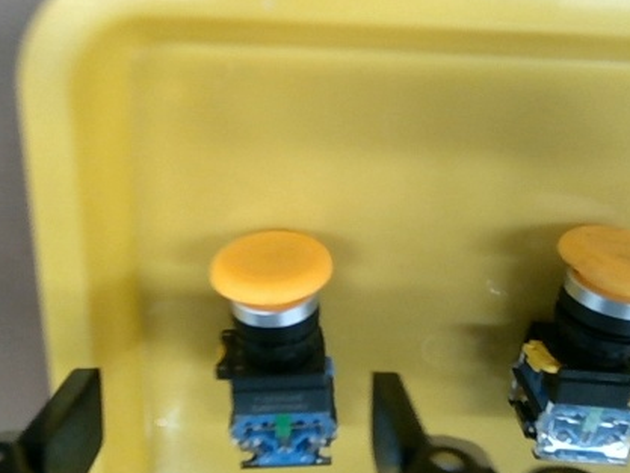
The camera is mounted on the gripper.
Going 1 cm along the direction the fingers point: short of the yellow button at column 268, row 271 still? (Y/N)
Y
how far is the yellow tray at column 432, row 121 in front of gripper along the direction its pointing
Answer in centimetres.
3.6 cm
Left of the end effector or right of it, where's the yellow tray?
right
up or down in the picture so the gripper points at the yellow button at column 268, row 271
up
Find how much the yellow tray is above or below the end effector axis, per the wrist camera. Answer in centimetres.
up: 7.6 cm
